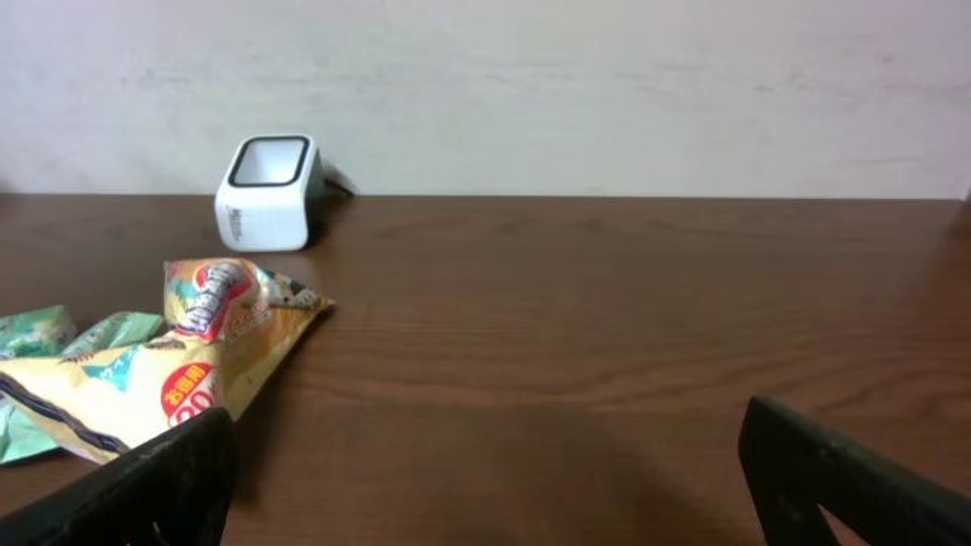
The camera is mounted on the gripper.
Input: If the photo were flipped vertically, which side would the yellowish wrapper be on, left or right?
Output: Left.
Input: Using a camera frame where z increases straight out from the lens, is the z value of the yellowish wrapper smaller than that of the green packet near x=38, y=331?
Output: Yes.
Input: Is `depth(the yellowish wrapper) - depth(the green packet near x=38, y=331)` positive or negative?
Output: Negative.
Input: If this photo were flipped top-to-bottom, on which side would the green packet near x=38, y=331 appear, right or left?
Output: Left.
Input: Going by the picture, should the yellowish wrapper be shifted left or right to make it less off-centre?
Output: Right.
